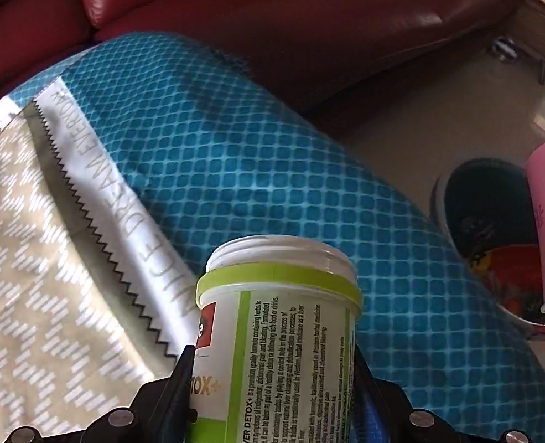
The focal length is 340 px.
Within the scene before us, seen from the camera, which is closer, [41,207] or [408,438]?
[408,438]

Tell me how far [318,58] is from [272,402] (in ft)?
1.983

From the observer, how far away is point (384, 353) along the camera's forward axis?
0.179 meters

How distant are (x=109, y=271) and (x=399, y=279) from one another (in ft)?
0.622

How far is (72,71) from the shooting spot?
335 mm

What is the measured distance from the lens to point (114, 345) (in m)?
0.187

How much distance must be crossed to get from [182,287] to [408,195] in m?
0.800

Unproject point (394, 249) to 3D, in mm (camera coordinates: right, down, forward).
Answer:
(80, 17, 213)

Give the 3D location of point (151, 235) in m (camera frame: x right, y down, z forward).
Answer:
(-0.082, 0.008, 0.221)

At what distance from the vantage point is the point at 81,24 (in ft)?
2.254

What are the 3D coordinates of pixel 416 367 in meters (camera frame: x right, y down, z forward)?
(0.085, 0.082, 0.171)

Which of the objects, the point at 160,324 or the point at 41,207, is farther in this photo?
the point at 41,207

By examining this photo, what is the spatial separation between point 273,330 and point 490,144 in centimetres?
123.3

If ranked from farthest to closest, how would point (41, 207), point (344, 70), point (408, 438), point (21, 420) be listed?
point (344, 70) > point (41, 207) > point (21, 420) > point (408, 438)

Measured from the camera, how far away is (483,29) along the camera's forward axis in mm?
989

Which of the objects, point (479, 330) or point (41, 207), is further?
point (41, 207)

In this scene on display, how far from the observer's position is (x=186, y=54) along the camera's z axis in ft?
1.032

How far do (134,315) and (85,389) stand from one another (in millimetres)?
60

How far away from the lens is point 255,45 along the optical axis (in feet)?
1.756

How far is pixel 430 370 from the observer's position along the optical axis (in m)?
0.169

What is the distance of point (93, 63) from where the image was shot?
1.100ft

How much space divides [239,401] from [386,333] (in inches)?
5.37

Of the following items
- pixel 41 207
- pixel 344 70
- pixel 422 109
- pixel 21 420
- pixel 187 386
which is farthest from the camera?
pixel 422 109
